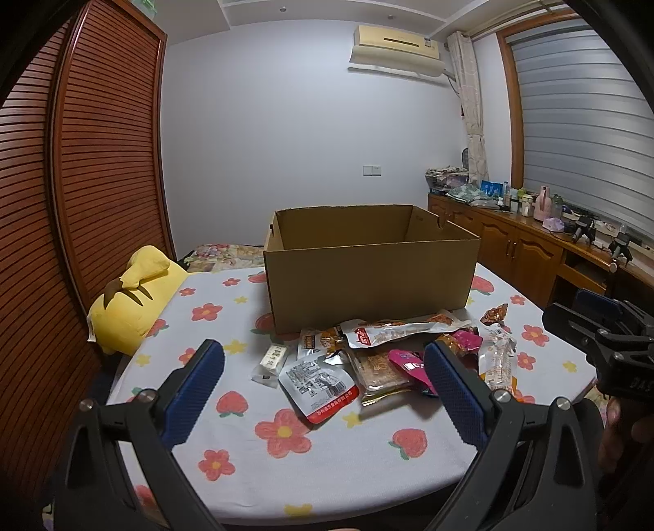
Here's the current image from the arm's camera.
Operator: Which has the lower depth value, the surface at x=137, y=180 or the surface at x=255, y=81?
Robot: The surface at x=137, y=180
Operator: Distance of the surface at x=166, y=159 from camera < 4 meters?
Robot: Yes
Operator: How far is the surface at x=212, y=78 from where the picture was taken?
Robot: ~1.54 meters
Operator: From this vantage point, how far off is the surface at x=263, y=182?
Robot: ~2.03 meters
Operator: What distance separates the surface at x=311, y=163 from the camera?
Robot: ~2.02 meters
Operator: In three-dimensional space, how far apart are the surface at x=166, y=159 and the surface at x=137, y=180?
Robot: ~1.27 meters
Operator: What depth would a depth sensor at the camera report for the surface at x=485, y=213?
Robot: ~1.47 meters
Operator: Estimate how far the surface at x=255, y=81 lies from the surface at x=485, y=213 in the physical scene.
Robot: ~2.11 meters
